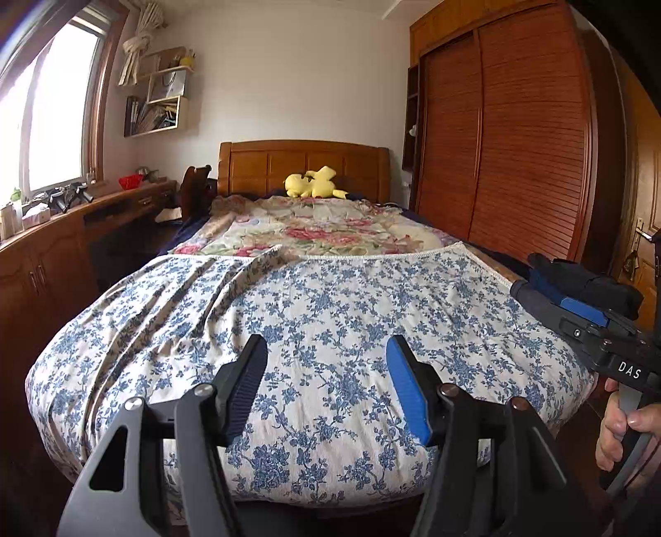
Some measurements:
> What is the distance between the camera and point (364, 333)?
53.6cm
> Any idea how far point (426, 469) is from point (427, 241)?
100.1cm
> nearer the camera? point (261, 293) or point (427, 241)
point (261, 293)
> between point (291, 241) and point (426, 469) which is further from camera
point (291, 241)
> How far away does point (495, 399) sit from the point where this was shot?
32.1cm
